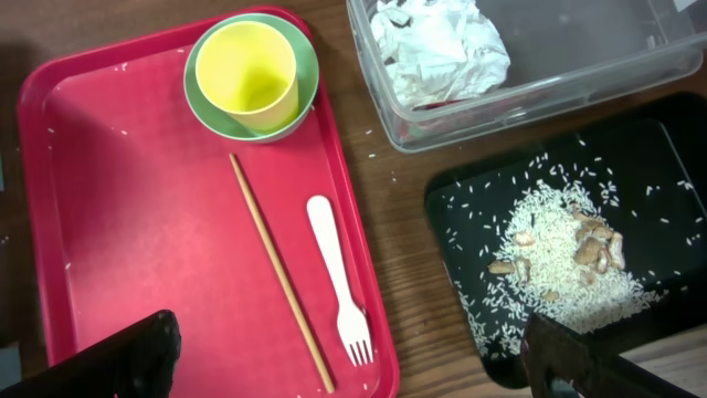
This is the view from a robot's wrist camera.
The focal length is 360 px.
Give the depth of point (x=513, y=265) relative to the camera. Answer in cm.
Roughly 32.8 centimetres.
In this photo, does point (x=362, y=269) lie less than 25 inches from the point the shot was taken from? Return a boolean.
true
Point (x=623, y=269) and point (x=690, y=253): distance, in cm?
It's about 6.5 centimetres.
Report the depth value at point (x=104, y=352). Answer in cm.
Roughly 6.9 centimetres.
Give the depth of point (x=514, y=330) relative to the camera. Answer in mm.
322 millimetres or so.
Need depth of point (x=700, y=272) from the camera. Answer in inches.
Maybe 12.8 inches.
